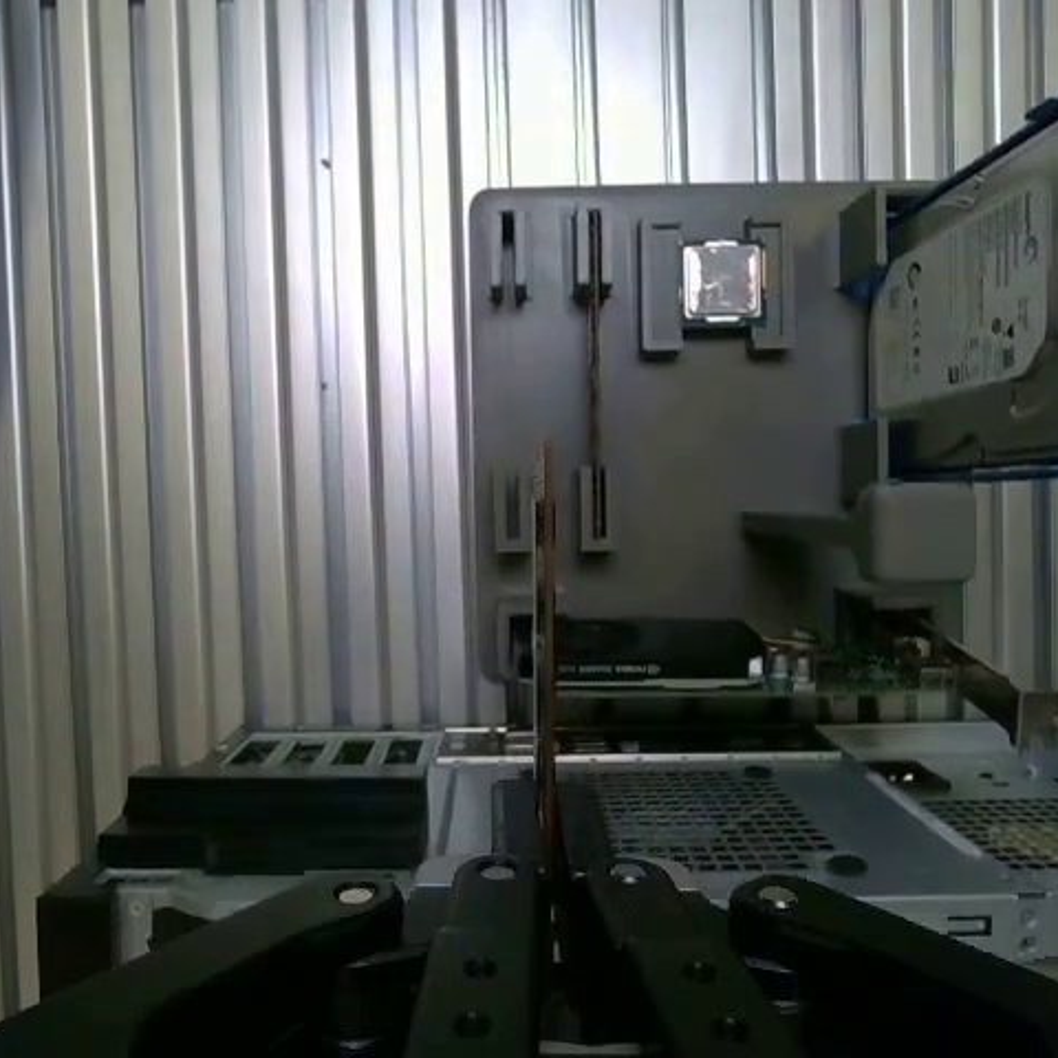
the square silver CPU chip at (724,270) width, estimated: 0.032 m
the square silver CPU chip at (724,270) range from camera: 0.363 m
